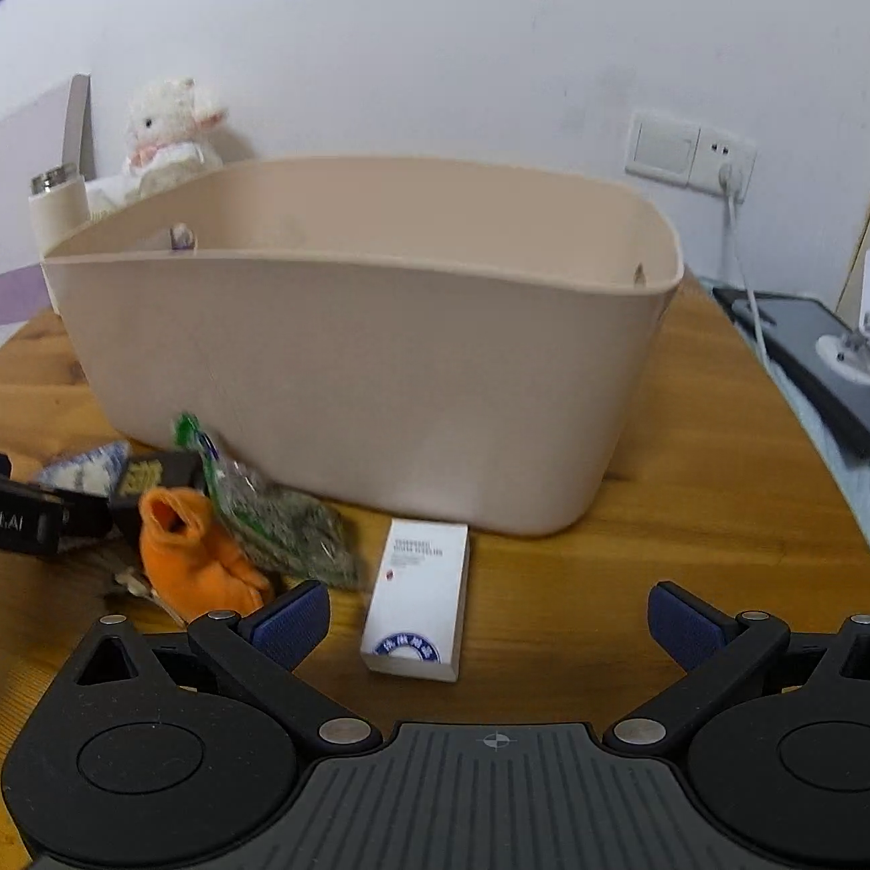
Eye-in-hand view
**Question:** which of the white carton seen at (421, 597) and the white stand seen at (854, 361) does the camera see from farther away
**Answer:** The white stand.

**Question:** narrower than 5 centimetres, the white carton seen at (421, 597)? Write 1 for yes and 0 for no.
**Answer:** 1

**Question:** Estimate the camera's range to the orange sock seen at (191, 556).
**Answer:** Approximately 14.4 centimetres.

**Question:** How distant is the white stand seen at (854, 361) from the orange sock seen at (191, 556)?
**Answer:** Approximately 65.2 centimetres.

